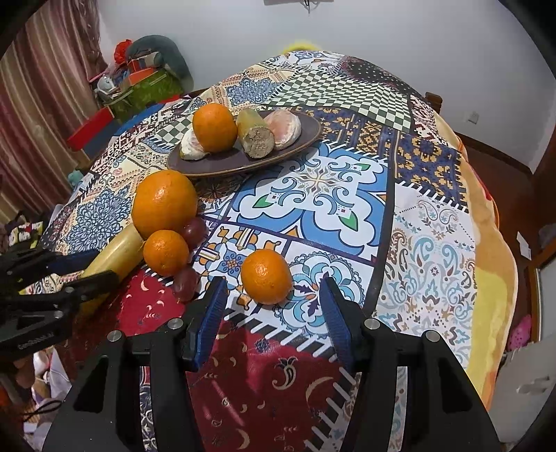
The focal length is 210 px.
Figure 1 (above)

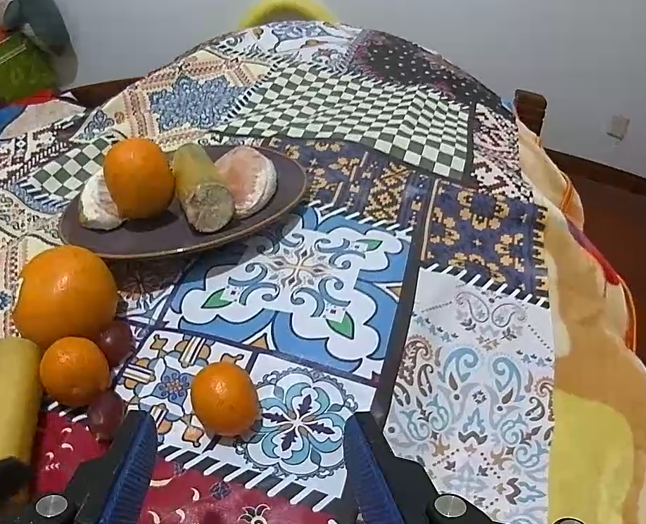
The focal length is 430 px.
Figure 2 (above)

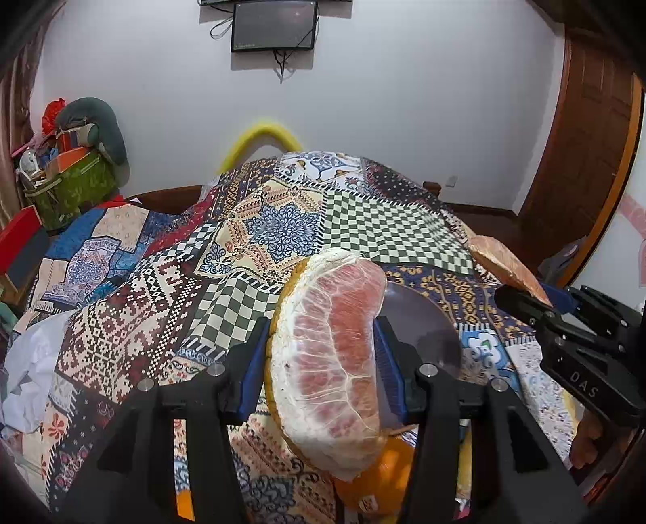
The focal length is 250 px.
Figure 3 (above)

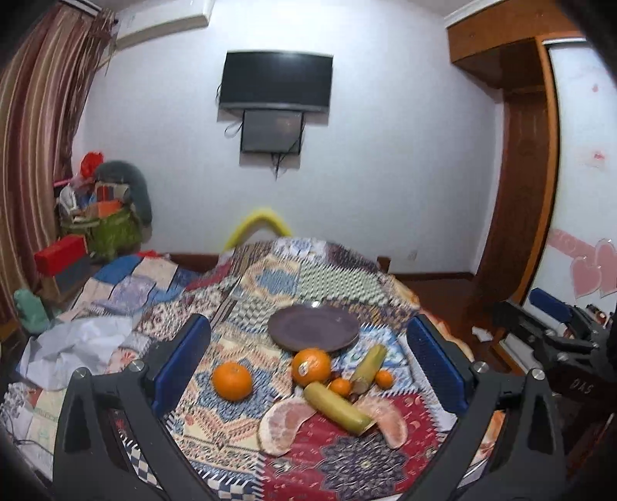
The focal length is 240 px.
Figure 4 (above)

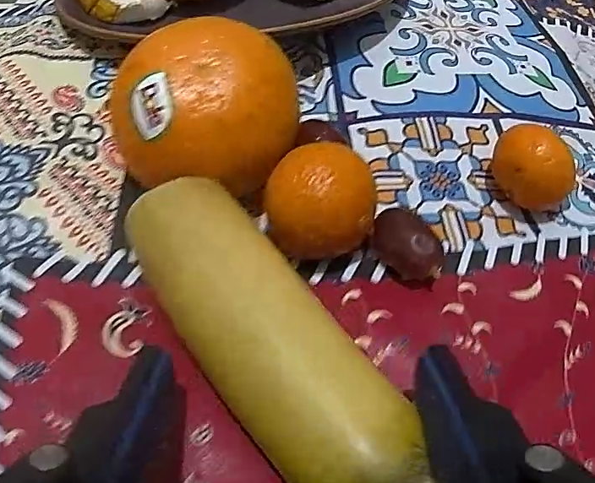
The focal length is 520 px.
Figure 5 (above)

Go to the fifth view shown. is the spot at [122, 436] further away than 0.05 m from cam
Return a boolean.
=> true
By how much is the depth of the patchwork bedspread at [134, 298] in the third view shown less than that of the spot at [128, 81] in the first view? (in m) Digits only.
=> 0.729
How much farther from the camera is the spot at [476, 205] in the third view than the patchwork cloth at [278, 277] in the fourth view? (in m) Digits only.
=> 1.013
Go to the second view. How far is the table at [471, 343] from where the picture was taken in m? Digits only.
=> 0.243
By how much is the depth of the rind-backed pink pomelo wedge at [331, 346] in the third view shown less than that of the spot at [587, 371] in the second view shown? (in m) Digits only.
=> 0.139
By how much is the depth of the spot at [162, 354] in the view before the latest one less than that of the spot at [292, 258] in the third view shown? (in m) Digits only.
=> 0.278
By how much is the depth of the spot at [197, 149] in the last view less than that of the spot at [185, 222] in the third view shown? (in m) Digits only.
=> 0.304
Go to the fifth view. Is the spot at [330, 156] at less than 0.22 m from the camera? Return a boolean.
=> true
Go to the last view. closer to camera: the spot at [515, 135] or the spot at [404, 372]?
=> spot at [404, 372]
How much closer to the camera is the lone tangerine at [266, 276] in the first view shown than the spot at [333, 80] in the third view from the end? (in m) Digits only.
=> 0.910
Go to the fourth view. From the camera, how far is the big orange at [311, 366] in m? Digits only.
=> 0.334
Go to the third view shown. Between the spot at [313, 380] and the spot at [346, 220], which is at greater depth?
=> spot at [346, 220]
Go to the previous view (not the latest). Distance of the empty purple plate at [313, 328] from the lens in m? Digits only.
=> 0.494
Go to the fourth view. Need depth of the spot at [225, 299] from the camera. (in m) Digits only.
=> 0.546
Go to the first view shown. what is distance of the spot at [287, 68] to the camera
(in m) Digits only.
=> 0.412
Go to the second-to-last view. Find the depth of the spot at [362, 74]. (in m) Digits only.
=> 1.333
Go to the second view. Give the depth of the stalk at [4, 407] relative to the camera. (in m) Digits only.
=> 0.155
